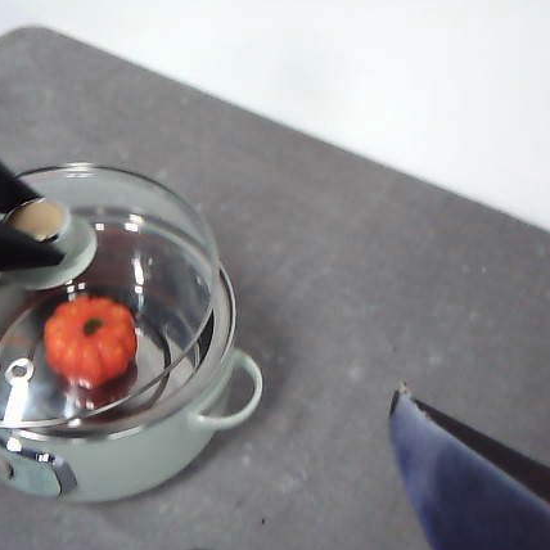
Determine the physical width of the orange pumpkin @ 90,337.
approximately 7.6 centimeters
